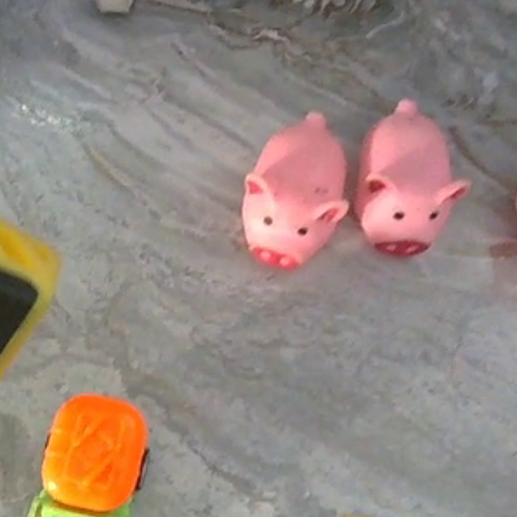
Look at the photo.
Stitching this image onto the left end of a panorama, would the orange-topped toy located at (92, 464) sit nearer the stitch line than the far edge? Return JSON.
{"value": "no"}
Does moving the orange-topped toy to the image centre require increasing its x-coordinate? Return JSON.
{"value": "yes"}
